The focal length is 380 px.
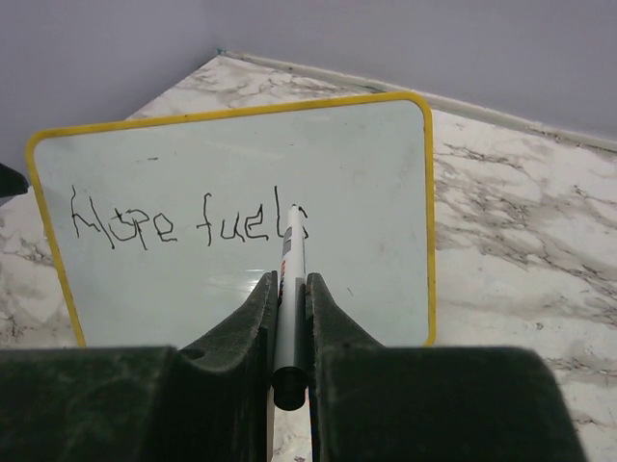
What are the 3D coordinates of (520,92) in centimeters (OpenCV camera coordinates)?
(29.5, -20.0, 52.9)

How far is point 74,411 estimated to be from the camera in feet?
0.102

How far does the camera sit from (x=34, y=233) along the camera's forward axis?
0.467 meters

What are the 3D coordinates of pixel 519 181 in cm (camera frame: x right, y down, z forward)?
(25.4, -6.5, 45.9)

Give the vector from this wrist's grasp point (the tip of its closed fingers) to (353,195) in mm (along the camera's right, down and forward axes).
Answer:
(37, -48, 134)

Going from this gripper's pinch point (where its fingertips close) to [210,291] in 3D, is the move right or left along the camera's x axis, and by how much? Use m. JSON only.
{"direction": "left", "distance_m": 0.075}

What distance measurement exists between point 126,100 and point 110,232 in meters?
0.454

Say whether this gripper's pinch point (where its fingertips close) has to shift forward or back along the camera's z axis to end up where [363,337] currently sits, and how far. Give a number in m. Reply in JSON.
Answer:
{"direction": "back", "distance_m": 0.063}

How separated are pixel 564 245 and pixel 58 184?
475 millimetres

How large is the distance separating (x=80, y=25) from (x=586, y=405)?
29.71 inches

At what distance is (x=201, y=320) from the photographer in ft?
1.005

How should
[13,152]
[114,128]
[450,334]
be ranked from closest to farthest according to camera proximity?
1. [114,128]
2. [450,334]
3. [13,152]

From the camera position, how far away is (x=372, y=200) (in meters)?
0.283

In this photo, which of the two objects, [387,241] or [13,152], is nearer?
[387,241]

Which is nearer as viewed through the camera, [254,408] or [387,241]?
[254,408]

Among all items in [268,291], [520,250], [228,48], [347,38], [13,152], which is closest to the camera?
[268,291]

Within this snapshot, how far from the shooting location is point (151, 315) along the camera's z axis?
1.004ft

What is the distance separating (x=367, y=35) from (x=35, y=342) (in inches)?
23.54

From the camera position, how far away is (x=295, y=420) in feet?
1.022

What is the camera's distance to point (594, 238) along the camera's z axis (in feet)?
1.307

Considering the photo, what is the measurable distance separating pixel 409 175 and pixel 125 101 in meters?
0.569

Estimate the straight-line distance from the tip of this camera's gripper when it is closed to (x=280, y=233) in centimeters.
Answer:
14.4

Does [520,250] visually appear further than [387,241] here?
Yes

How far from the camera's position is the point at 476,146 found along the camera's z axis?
1.659 ft

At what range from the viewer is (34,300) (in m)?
0.405

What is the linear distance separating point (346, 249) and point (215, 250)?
102 mm

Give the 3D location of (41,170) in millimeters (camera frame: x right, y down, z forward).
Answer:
(-202, -47, 279)
